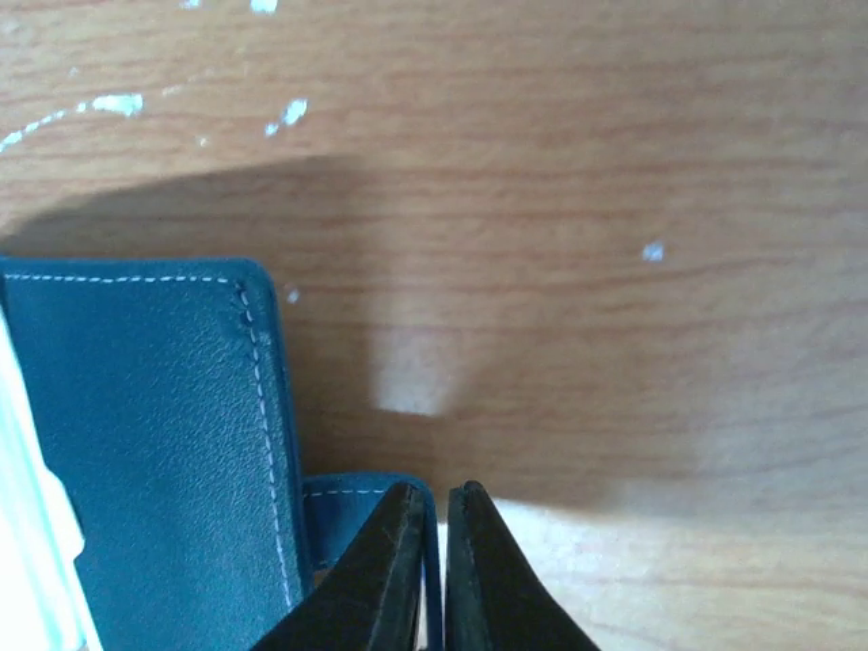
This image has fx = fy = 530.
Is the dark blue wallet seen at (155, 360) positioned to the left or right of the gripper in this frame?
left

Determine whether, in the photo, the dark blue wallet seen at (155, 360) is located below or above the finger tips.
above

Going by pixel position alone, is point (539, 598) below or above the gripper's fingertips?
below

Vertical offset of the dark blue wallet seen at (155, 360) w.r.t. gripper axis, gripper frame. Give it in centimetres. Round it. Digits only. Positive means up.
+3

